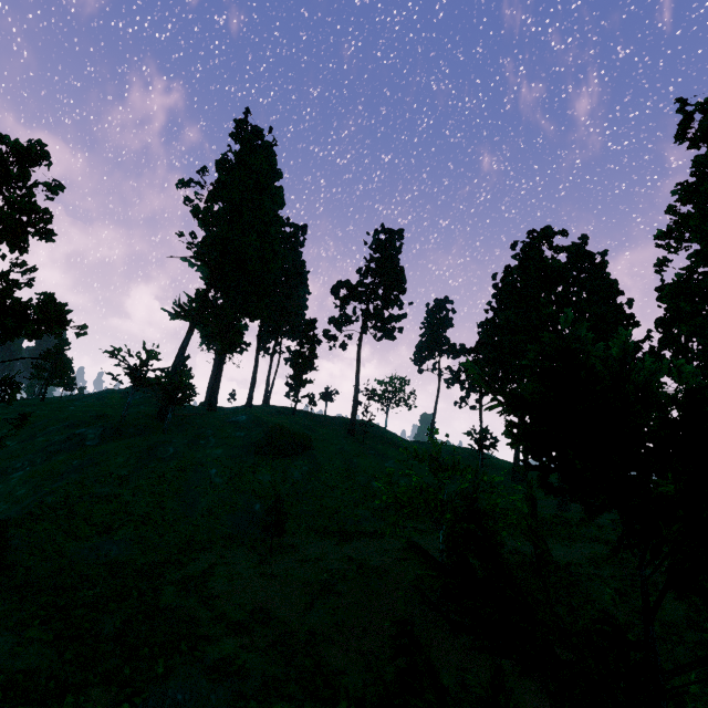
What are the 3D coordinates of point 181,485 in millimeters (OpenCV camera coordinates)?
(-15049, 11468, 30969)

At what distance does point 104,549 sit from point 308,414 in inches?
1506

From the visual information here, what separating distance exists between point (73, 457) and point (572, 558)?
138 ft

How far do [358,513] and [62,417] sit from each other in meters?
40.7

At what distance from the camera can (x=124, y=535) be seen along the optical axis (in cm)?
2312

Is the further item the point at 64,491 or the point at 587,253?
the point at 587,253

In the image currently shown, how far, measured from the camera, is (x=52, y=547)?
21.5 metres

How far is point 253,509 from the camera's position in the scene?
28312 millimetres

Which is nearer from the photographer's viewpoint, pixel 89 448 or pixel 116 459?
pixel 116 459

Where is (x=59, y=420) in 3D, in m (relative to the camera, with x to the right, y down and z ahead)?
(-36.62, 8.31, 43.97)

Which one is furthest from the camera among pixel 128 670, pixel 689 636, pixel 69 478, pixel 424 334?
pixel 424 334

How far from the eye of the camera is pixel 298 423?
4894 cm

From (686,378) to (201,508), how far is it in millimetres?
32176

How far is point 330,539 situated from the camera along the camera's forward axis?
83.9 ft

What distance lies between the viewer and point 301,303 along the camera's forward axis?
65.1m

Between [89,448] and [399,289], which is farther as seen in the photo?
[399,289]

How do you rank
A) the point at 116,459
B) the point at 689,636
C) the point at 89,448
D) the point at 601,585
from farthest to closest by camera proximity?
the point at 89,448 > the point at 116,459 > the point at 601,585 > the point at 689,636

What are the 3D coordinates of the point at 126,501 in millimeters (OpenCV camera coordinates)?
(-17680, 11486, 27531)

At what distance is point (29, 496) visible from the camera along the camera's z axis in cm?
2880

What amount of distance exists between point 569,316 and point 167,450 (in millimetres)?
40957

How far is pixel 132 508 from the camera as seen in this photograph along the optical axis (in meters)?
26.8

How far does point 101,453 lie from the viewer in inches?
1353

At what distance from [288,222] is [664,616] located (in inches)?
2738
